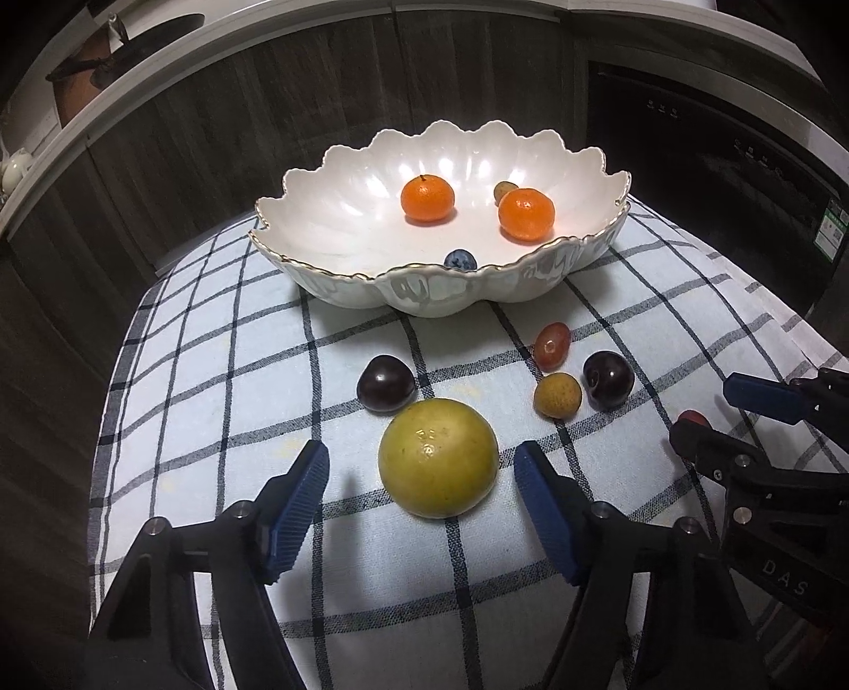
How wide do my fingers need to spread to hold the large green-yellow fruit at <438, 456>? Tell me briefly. 4.4 cm or so.
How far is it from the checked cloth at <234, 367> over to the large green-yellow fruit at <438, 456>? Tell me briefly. 16.5 cm
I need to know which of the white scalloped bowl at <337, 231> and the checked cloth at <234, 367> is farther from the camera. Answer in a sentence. That would be the white scalloped bowl.
